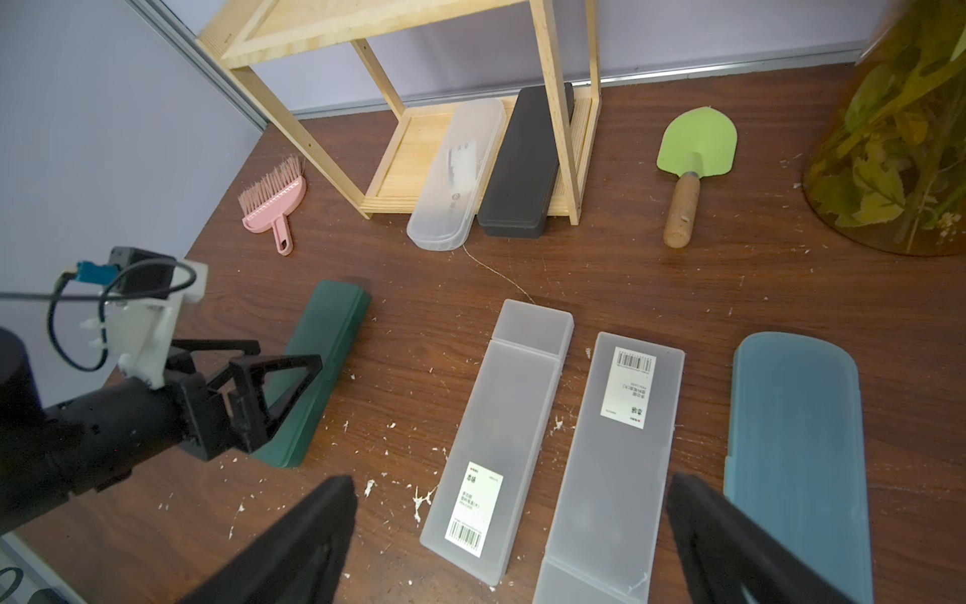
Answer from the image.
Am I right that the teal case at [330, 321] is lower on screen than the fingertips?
No.
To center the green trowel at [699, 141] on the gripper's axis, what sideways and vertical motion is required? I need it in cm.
Right 21.7 cm; up 7.0 cm.
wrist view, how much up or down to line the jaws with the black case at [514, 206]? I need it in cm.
Up 1.1 cm.
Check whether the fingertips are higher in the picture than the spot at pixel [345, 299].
No.
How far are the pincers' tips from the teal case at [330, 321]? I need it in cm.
Around 37.9 cm.
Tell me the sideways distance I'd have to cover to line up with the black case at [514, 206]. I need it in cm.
Right 1.6 cm.
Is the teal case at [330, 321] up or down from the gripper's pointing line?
Down.
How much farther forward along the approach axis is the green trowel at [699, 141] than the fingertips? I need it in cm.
Around 34.6 cm.
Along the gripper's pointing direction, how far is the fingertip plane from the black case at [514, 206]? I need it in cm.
Around 31.1 cm.
